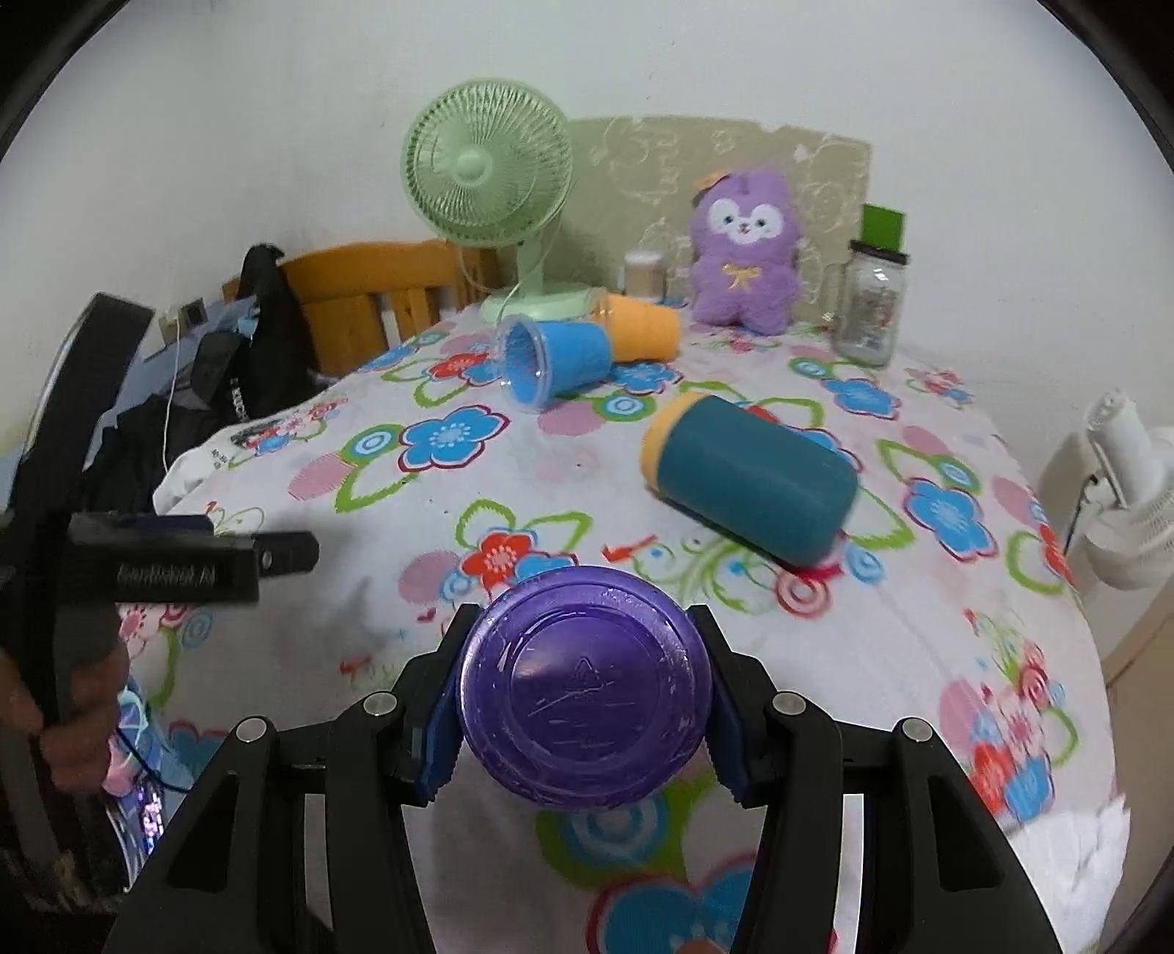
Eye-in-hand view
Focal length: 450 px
Imagine showing someone this image flipped left-to-right; which object would they see farther right, the blue cup at pixel (544, 359) or the purple plush toy? Format: JSON
Answer:
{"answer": "the blue cup"}
Holding which one near the lens would let the robot see less of the scene, the purple plush toy or the purple cup at pixel (585, 690)? Format: JSON
Answer:
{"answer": "the purple plush toy"}
Would it be wrong to call the blue cup at pixel (544, 359) the smaller one compared with the purple plush toy? Format: JSON
Answer:
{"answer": "no"}
Approaching the blue cup at pixel (544, 359) to sweep it over to the purple plush toy: come at it from the right or left, in camera terms? Format: JSON
Answer:
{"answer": "left"}
